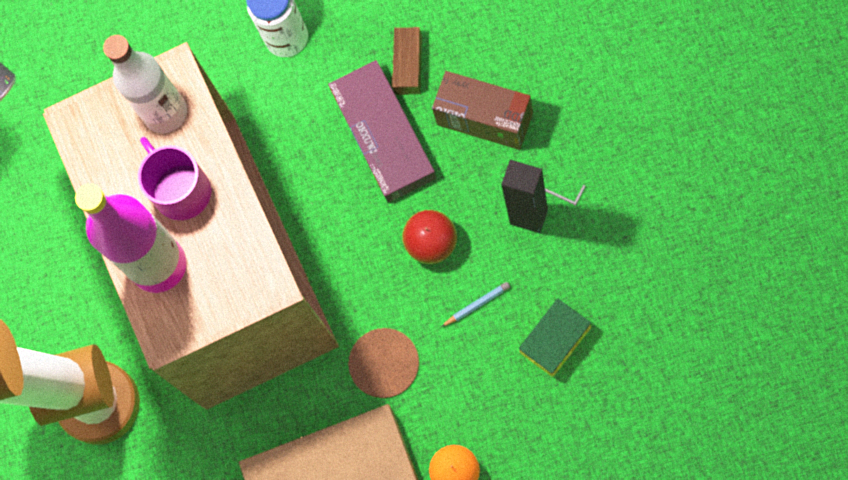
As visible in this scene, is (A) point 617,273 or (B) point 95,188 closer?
(B) point 95,188

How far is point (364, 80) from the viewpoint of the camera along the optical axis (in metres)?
2.535

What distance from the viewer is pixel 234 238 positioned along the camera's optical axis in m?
2.220

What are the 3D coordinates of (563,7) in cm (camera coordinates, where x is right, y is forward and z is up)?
(20.7, 257.0, 34.5)

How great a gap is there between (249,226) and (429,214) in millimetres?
318

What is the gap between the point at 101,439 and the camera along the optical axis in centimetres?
243.8

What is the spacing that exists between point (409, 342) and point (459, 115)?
13.00 inches

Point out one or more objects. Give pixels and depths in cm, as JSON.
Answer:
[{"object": "mug", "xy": [173, 181], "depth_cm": 224.6}, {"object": "box", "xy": [525, 196], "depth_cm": 231.6}]

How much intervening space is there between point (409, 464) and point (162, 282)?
442 millimetres

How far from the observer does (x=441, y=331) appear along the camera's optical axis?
2459mm

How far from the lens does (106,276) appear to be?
253.6 cm

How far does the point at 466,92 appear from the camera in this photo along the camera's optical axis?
246.9 centimetres

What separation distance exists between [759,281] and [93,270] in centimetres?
96.3

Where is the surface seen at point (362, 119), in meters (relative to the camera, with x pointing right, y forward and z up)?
(-0.090, 2.519, 0.175)

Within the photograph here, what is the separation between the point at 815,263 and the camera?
7.962 ft

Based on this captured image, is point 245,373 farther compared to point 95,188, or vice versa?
point 245,373

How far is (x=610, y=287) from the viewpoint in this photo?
2450mm
